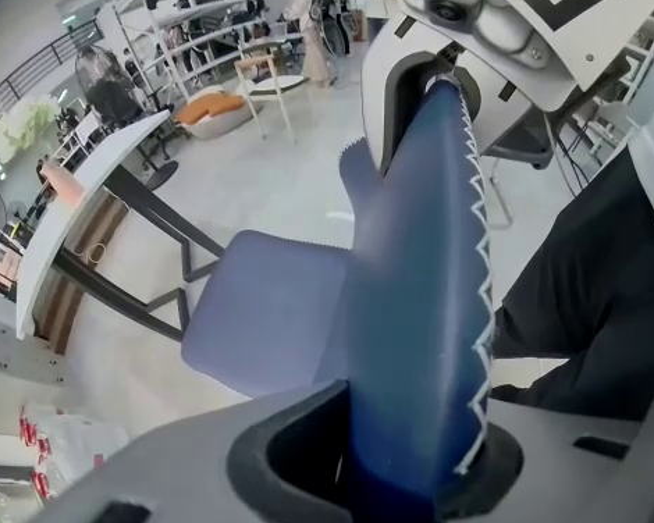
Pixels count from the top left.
Along the camera's viewing axis, the spot at pixel (509, 153) is 0.63m out.
Along the camera's viewing axis, the spot at pixel (189, 163) is 1.86m out.
Along the camera's viewing axis, the spot at pixel (522, 138) is 0.64m out.
Along the camera's viewing axis, the spot at pixel (237, 180) is 1.51m out.
